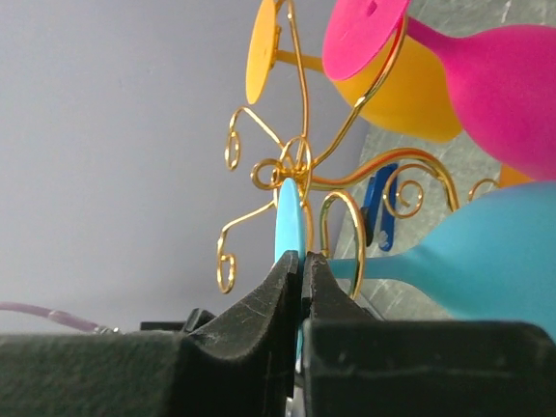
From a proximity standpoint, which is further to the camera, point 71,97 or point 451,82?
point 71,97

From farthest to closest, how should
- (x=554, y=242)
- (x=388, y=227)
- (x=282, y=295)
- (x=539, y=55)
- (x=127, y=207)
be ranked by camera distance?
1. (x=127, y=207)
2. (x=388, y=227)
3. (x=539, y=55)
4. (x=554, y=242)
5. (x=282, y=295)

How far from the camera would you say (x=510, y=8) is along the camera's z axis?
1.660ft

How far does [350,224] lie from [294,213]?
0.709 m

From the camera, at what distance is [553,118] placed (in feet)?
0.660

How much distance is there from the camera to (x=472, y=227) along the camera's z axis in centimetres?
16.3

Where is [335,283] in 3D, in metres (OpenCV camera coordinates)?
(0.015, 0.019, 0.106)

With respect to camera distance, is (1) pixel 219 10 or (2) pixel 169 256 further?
(2) pixel 169 256

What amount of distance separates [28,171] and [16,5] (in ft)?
0.821

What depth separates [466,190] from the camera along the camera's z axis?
545 mm

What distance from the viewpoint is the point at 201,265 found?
0.858m

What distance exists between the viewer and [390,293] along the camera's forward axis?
2.255ft

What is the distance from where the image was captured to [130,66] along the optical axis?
705 mm

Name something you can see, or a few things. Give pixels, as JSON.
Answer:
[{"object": "orange glass", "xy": [403, 97]}, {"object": "pink glass", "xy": [533, 97]}, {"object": "wine glass rack", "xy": [303, 160]}]

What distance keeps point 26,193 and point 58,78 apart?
19.9cm

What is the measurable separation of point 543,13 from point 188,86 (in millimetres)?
541

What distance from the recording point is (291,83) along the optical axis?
2.547 feet

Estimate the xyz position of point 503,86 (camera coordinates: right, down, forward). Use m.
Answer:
(0.115, -0.062, 0.201)
